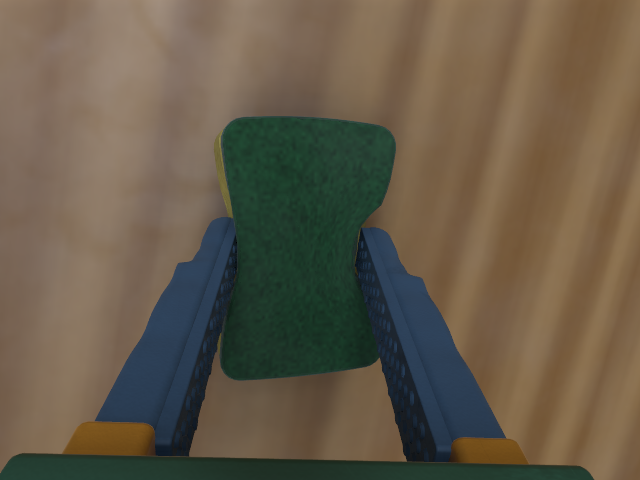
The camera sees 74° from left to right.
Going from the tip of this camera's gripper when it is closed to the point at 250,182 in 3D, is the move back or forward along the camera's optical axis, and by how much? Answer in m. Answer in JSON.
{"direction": "back", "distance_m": 0.023}

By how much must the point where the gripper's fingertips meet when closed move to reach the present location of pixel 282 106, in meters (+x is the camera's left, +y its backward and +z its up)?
(0.009, -0.028, 0.062)

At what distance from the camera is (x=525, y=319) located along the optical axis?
0.807 ft

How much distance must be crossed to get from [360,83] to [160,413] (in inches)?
6.72

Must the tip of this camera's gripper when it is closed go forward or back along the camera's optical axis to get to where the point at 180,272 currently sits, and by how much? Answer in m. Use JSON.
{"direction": "back", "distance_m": 0.047}

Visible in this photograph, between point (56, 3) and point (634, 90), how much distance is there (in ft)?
0.943

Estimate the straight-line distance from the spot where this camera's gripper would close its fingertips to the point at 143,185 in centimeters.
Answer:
7.7

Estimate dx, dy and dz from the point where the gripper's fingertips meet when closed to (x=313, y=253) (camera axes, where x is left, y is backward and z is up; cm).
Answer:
(-0.6, 1.1, -0.4)

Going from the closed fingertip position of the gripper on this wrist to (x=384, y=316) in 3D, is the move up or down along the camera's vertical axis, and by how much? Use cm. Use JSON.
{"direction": "down", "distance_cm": 2.1}

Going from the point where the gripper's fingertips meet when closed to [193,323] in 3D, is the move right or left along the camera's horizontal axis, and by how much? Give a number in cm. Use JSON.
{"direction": "left", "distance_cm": 2.2}

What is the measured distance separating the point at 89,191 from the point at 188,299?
0.106 metres

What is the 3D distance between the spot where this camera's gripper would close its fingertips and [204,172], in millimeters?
60

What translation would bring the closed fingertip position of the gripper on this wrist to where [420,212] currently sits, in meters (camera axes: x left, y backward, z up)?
(-0.060, -0.052, 0.015)

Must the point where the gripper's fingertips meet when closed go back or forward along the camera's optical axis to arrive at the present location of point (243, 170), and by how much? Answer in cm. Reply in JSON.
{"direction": "back", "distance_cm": 2.4}

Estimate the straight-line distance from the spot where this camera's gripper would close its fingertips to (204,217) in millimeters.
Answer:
54

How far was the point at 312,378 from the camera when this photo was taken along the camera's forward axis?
22.2 cm

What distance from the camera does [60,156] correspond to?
0.587 ft

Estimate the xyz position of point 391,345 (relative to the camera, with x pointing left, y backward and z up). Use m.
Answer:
(-0.018, -0.110, -0.027)

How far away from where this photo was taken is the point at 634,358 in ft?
0.885

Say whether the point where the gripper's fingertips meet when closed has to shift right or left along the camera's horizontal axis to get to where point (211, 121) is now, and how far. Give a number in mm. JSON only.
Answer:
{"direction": "left", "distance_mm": 40}
